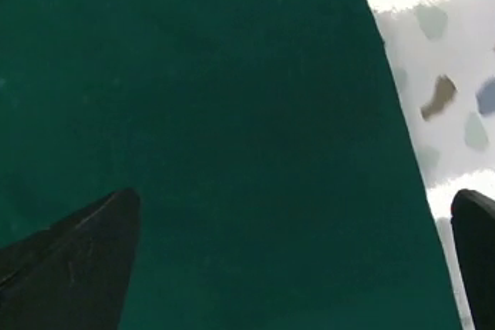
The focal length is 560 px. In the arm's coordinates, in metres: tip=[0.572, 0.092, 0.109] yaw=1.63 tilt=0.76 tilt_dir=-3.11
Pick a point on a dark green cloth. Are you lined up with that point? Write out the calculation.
Dark green cloth: pixel (207, 73)
Going straight down, the gripper lands at: (291, 155)
Error right in the image ≈ -0.033 m
Error up in the image ≈ 0.034 m
Image right, in the arm's axes = (cos(yaw), sin(yaw)) = (cos(1.63), sin(1.63)) = (-0.059, 0.998)
Image up, in the arm's axes = (-sin(yaw), cos(yaw)) = (-0.998, -0.059)
Move = error right × image right + error up × image up = -0.033 × (-0.059, 0.998) + 0.034 × (-0.998, -0.059) = (-0.032, -0.035) m
New position = tip + move = (0.572, 0.092) + (-0.032, -0.035) = (0.540, 0.057) m
Distance to move = √((-0.032)² + (-0.035)²) = 0.047 m
Lined up (within 0.02 m)? 0.047 ≥ 0.02, so no
